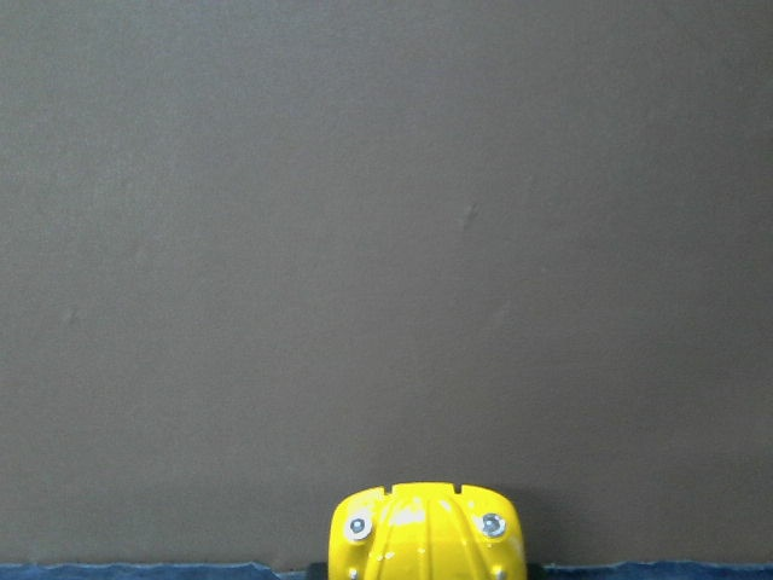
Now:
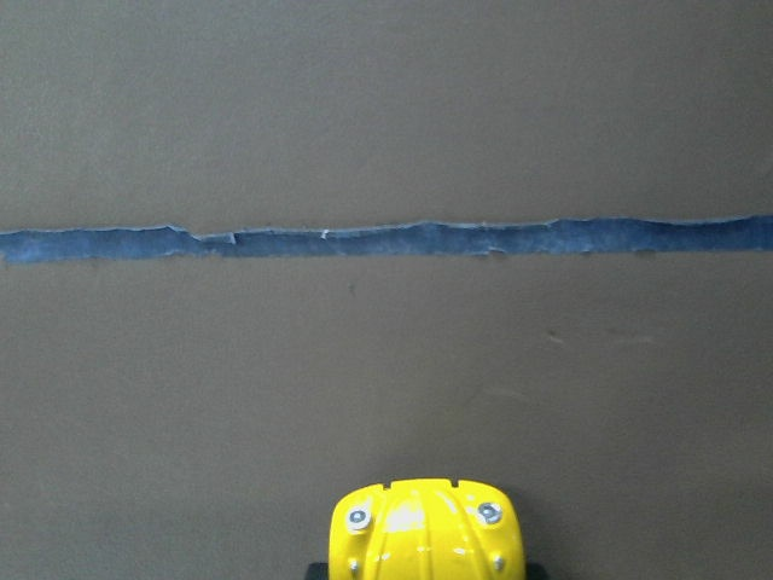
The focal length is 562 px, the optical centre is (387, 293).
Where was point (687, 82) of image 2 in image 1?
[748, 429]
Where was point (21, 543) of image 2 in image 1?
out of view
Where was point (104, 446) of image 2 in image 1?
out of view
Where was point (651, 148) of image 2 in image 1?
[713, 492]
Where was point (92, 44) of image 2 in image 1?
[175, 384]
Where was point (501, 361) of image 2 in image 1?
out of view
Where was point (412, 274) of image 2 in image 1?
out of view
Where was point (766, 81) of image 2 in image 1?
out of view
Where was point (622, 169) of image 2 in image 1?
[685, 513]
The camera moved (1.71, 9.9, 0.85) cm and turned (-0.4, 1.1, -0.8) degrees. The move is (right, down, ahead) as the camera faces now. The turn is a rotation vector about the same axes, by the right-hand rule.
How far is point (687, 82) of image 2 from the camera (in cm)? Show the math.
Match in image 1: (748, 429)
Lens distortion: small
Without the rotation = (748, 429) rotated by (0.4, -1.1, 0.8) degrees = (730, 428)
Disparity in y = 428 - 82 = 346 px
Pixels from centre = 428 - 293 = 135 px
Depth = (focal length * move down - pixels from centre * move ahead) / disparity = (562 * 9.9 - 135 * 0.85) / 346 = (5563.8 - 114.75) / 346 = 5449.05 / 346 = 15.7 cm
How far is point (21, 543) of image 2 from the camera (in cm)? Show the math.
Match in image 1: out of view, so can't triangulate
Depth by eye ≈ 16.3 cm
